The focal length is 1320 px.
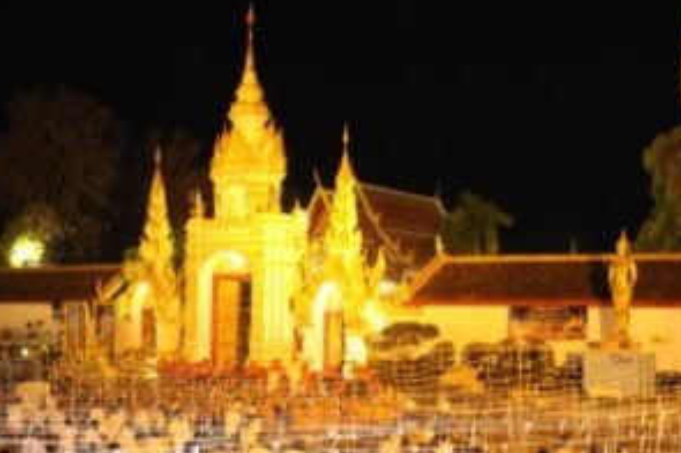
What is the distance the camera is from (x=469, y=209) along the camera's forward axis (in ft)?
160

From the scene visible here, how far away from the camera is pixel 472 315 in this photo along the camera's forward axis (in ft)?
119

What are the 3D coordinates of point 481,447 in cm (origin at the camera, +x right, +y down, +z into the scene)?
(221, 346, 2050)

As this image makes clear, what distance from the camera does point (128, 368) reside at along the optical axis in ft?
111

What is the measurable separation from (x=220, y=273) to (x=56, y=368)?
568 cm

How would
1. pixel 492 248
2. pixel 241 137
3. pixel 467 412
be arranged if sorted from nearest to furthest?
1. pixel 467 412
2. pixel 241 137
3. pixel 492 248

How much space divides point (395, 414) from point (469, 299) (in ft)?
41.7

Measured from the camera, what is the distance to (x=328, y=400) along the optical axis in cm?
2503

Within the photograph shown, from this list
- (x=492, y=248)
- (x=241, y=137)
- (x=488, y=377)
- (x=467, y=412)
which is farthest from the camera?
(x=492, y=248)

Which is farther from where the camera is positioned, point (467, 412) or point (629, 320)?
point (629, 320)

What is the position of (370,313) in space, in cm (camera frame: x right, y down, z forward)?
(80, 231, 3504)

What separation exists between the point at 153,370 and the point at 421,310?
793 centimetres

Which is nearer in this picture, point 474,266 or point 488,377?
point 488,377

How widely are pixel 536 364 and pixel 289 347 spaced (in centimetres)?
673

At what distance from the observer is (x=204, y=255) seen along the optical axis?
36246mm

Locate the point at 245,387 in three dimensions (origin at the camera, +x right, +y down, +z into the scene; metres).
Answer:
(-2.02, 3.43, 27.97)

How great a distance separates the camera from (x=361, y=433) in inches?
813

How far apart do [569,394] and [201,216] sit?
12450 mm

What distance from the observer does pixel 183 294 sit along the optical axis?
38.1m

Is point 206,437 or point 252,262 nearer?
point 206,437

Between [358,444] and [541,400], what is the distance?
22.8 feet

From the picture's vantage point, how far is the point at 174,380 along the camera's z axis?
29.6 meters

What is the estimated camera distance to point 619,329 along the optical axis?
32.1 meters
